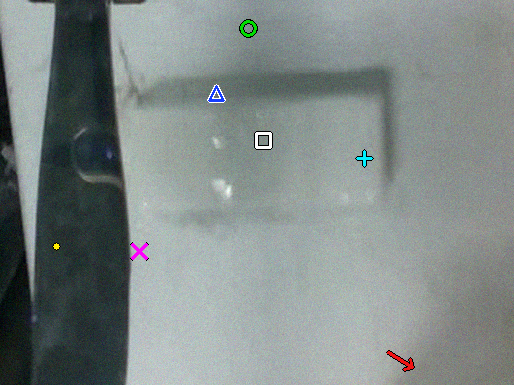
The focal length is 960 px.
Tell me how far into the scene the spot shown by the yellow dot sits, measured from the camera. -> ~17.1 cm
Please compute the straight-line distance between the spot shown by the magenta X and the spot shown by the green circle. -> ~7.3 cm
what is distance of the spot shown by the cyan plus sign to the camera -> ~26.3 cm
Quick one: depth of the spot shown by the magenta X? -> ~28.6 cm
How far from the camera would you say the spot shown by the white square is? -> ~26.4 cm
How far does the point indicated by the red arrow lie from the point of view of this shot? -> ~28.6 cm
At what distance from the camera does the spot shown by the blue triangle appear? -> ~27.7 cm
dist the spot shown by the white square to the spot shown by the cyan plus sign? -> ~2.8 cm
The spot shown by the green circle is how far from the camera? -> ~27.4 cm
